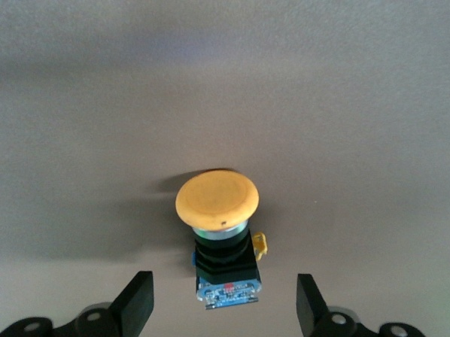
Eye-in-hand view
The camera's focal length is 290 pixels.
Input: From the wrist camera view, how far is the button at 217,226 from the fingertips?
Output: Approximately 6.1 cm.
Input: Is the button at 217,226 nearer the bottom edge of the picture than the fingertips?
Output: No.
